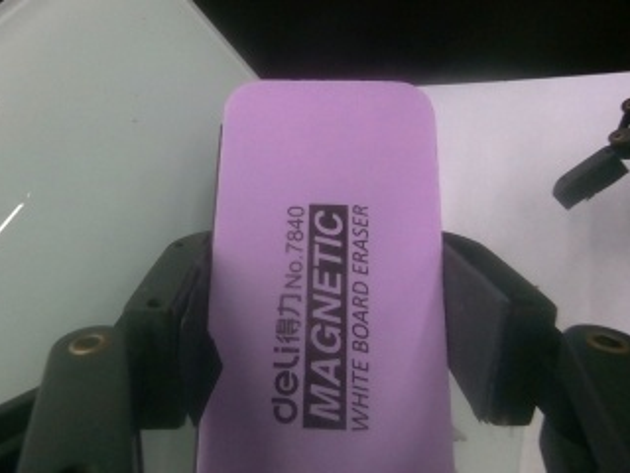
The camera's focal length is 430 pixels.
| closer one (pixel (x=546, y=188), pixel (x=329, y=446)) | pixel (x=329, y=446) |
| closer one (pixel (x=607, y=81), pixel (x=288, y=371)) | pixel (x=288, y=371) |
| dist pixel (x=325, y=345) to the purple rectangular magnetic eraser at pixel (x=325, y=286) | 1.1 cm |
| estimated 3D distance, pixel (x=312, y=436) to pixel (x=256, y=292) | 2.8 cm |
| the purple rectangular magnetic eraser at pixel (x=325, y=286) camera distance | 8.5 cm |
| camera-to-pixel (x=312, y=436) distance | 7.7 cm |
